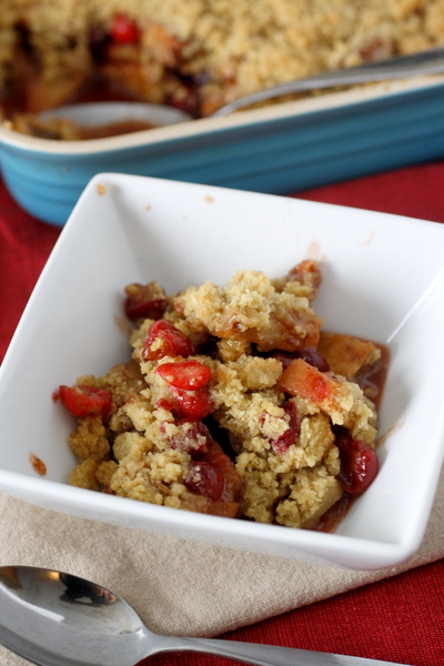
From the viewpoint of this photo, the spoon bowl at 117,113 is 20.4 inches away.
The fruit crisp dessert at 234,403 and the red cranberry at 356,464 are 1.6 inches apart.
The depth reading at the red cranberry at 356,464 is 12.9 inches.
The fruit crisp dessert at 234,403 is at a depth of 12.9 inches.
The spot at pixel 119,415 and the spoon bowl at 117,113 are 8.7 inches apart.
